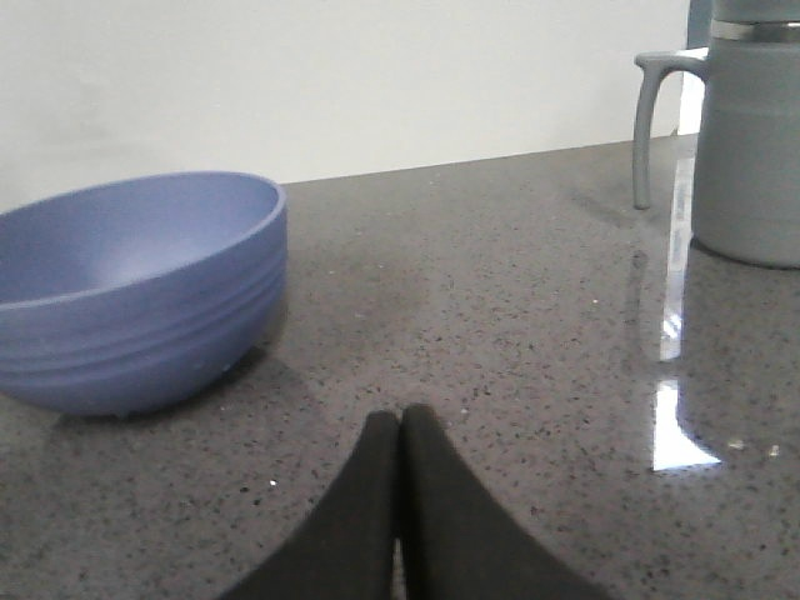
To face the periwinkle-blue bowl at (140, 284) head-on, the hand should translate 86 millimeters to the left and 1 millimeter up.
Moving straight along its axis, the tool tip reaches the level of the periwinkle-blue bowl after 91 millimeters.
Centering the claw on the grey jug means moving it 176 millimeters to the right and 2 millimeters up.
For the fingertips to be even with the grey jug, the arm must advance 209 millimeters.
